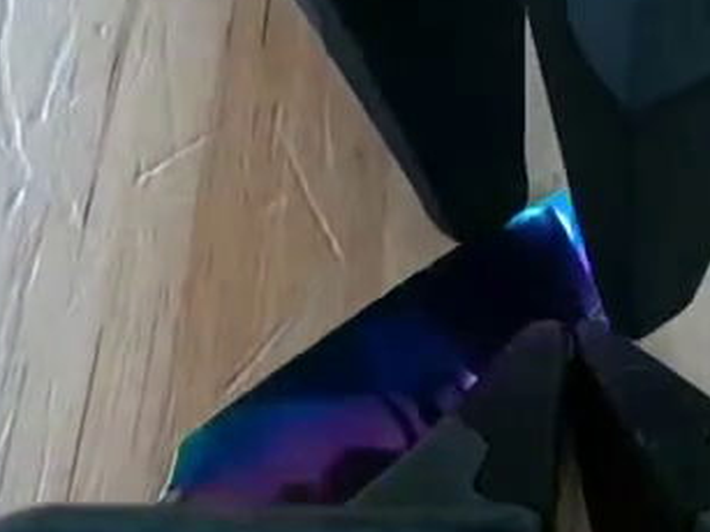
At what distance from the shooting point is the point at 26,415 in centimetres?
9.2

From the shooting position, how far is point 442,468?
0.06 metres

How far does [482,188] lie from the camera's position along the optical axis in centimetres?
9.7

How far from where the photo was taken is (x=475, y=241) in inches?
3.86

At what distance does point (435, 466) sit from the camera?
0.06m

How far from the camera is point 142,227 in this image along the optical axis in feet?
0.33

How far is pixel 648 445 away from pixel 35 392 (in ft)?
0.22

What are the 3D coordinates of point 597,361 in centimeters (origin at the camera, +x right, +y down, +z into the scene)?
(2.9, 1.1, 8.6)

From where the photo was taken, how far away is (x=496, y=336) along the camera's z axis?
9.3 centimetres

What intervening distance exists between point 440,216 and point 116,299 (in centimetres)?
4.0

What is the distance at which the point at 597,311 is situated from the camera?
0.302 ft

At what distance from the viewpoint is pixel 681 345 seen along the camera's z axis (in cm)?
8.9

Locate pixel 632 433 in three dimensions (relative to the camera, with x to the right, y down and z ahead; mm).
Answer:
(27, 16, 69)

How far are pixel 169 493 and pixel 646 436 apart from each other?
0.05 m

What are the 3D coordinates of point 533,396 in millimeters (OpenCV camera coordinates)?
(19, 14, 77)
